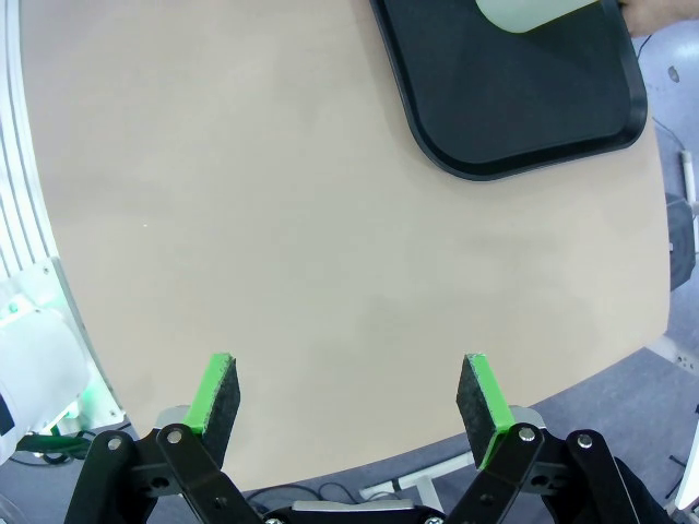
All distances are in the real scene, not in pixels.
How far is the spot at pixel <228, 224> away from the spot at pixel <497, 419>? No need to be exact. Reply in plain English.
The vector from the spot at pixel <228, 224> to the spot at pixel <497, 419> has a length of 0.26 m.
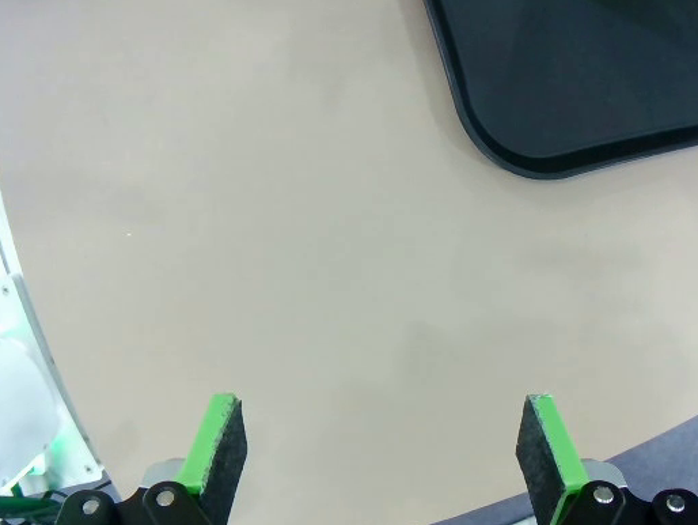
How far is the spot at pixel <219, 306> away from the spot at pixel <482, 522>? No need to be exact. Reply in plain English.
The vector from the spot at pixel <219, 306> to the spot at pixel <482, 522> has a length of 1.28 m.
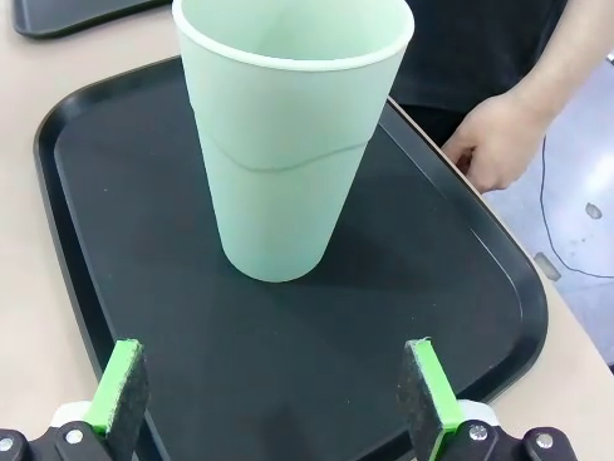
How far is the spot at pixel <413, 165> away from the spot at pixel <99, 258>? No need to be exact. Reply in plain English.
The vector from the spot at pixel <413, 165> to the spot at pixel <99, 258> has a length of 0.23 m.
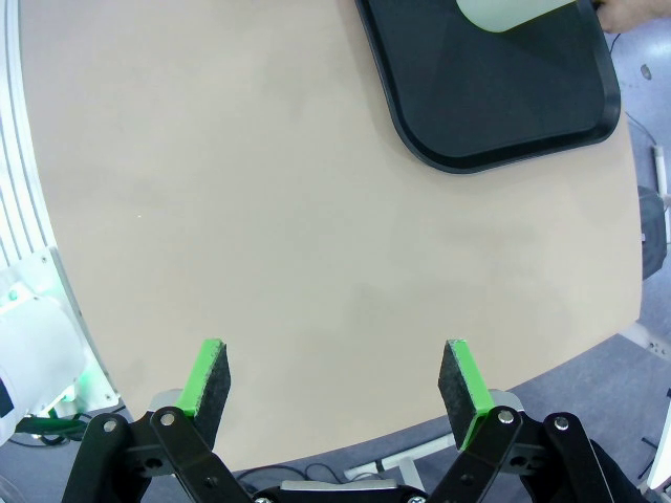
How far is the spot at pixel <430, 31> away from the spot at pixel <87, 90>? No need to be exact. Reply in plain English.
The vector from the spot at pixel <430, 31> to the spot at pixel <87, 90> has a length of 0.31 m.
